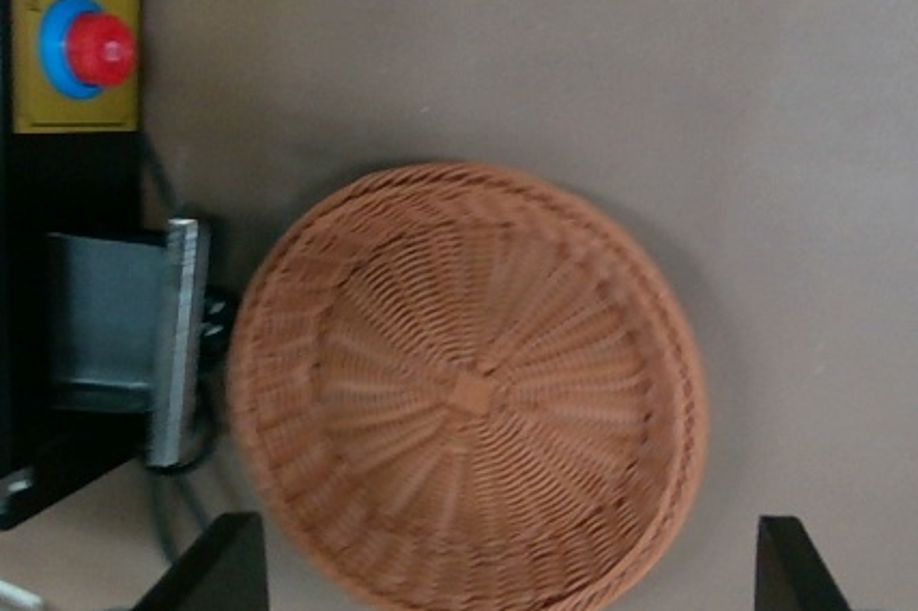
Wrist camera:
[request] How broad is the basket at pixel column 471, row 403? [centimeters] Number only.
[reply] 28.7
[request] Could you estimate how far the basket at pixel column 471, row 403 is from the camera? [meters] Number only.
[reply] 0.527
